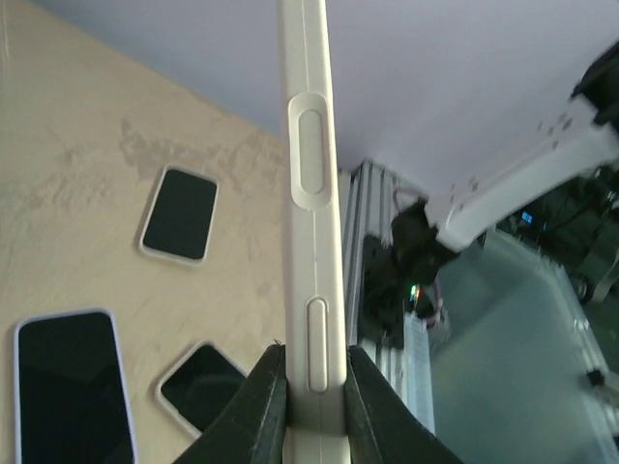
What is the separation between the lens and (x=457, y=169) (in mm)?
797

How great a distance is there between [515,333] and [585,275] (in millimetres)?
1318

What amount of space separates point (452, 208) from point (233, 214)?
0.285 meters

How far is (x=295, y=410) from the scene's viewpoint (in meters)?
0.062

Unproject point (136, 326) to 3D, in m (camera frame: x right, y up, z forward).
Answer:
(-0.171, -0.091, 0.369)

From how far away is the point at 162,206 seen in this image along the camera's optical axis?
460 millimetres

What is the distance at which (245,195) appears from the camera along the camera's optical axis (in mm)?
558

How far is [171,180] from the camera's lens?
49.3cm

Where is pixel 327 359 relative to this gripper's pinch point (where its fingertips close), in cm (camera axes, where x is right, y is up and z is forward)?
(0.2, 0.9, -2.1)

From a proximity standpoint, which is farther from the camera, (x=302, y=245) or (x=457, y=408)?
(x=457, y=408)

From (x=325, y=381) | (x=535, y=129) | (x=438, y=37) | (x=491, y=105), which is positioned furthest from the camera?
(x=491, y=105)

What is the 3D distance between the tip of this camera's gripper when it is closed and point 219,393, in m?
0.300

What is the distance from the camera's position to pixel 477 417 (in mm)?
509

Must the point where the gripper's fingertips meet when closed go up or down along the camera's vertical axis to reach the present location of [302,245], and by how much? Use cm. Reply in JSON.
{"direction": "up", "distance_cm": 3.1}

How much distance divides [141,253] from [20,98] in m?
0.267

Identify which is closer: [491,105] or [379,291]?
[379,291]

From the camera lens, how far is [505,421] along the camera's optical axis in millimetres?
527

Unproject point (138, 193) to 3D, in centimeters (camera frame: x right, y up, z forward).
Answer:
(-21.4, 4.9, 46.8)

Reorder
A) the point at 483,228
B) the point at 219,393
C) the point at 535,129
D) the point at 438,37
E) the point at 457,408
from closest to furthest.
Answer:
the point at 219,393
the point at 535,129
the point at 483,228
the point at 457,408
the point at 438,37

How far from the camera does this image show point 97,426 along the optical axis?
29.8cm

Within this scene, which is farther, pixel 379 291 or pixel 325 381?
pixel 379 291

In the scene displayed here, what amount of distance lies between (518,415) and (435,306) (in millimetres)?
191

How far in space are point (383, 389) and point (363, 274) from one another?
0.502 meters

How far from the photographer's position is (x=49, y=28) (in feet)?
1.899

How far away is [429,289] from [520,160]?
28.5 centimetres

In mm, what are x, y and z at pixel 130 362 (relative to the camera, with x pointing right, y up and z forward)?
(-167, -119, 347)

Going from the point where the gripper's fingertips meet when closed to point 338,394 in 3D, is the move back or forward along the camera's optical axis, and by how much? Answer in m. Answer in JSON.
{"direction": "back", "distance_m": 0.029}
